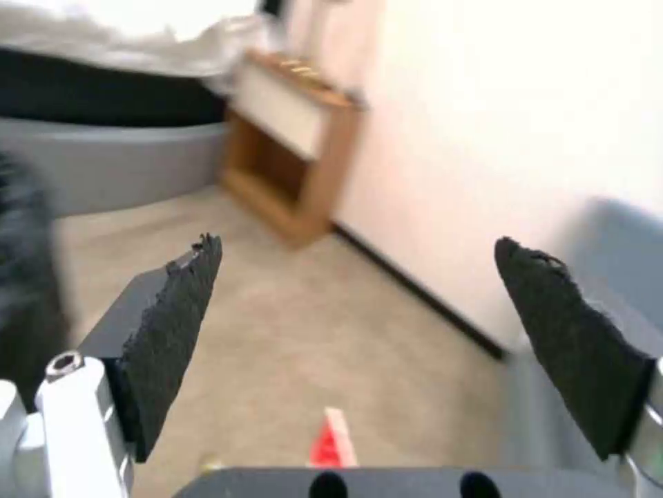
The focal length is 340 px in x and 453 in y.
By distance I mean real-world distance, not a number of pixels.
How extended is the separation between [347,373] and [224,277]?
1.369 feet

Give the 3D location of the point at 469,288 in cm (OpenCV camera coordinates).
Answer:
(53.3, 11.6, 132.1)

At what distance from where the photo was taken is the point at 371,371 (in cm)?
98.1

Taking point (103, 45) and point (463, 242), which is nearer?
point (103, 45)

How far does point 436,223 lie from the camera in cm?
134.0

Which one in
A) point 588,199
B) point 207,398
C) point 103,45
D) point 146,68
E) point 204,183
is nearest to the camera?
point 207,398

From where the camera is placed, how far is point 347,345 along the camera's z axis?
3.331ft

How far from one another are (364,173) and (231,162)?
55.0cm

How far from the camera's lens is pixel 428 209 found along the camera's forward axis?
1.35 metres

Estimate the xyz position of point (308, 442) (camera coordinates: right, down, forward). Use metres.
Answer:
(-0.055, 0.315, 0.731)

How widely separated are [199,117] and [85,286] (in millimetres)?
610

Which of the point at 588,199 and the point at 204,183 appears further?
the point at 204,183

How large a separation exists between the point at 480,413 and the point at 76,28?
4.354ft

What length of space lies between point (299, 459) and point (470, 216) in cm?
93.4

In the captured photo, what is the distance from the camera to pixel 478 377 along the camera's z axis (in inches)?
46.36

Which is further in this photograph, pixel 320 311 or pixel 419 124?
pixel 419 124

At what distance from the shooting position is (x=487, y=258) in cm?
126.9

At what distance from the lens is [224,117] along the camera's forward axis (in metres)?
1.30

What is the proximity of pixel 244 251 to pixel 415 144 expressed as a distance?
0.73 metres

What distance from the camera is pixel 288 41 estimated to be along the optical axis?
1494mm

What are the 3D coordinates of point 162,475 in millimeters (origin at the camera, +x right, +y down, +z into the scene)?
(-292, 290, 571)

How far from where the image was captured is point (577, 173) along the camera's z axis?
1.11 meters

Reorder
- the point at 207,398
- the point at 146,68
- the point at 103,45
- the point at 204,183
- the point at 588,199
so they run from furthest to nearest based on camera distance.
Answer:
the point at 204,183, the point at 588,199, the point at 146,68, the point at 103,45, the point at 207,398
